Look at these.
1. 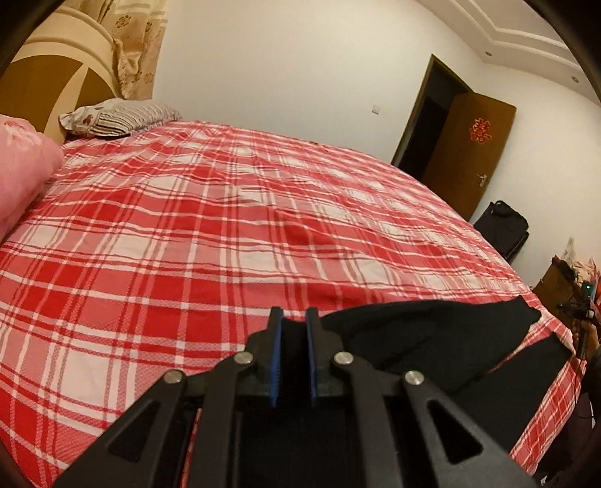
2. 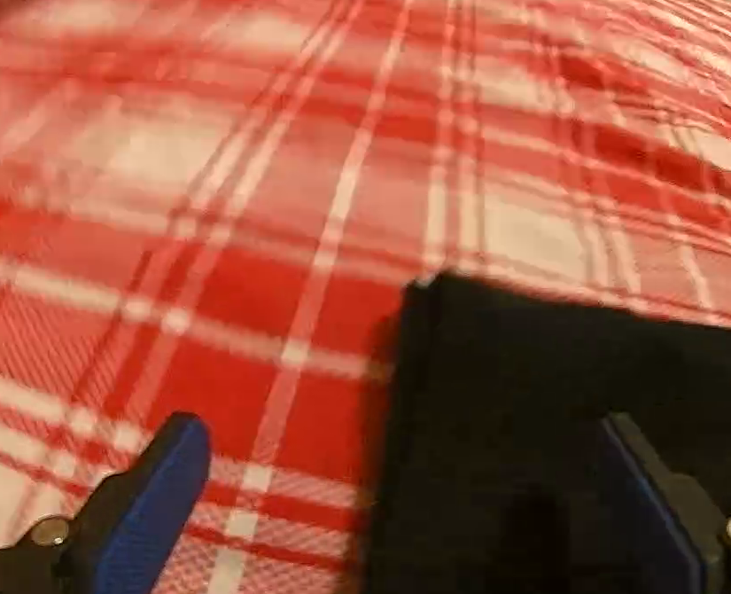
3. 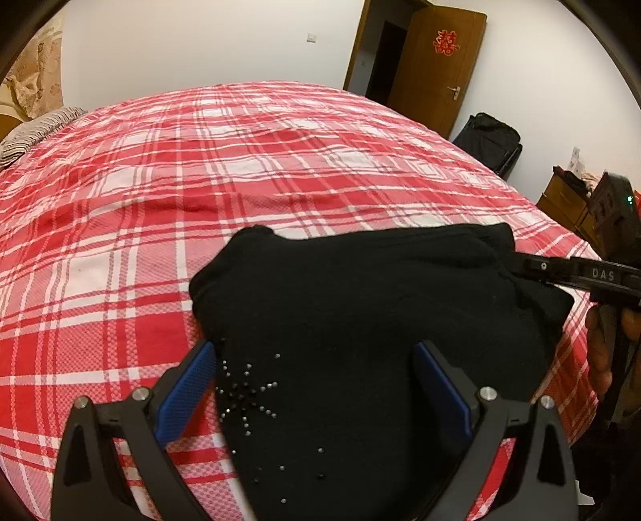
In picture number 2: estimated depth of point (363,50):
0.329 m
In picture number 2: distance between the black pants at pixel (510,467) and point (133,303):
0.123 m
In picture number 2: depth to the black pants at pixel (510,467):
0.133 m
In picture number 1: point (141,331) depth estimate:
0.154 m
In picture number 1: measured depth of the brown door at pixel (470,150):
1.948 m
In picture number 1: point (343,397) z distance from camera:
0.062 m
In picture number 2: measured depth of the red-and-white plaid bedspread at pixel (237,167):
0.217 m
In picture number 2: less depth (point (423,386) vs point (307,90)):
point (423,386)
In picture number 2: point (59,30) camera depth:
0.301 m
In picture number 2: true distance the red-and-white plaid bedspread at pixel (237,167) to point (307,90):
0.082 m
